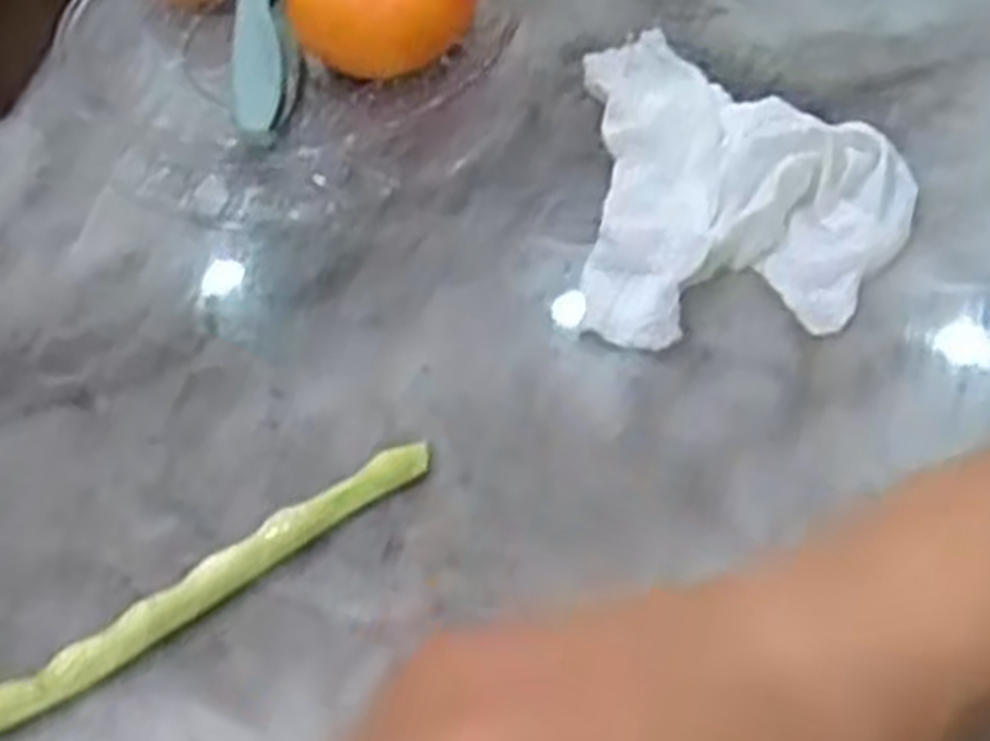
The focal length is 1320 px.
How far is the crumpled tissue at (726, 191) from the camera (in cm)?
48.3
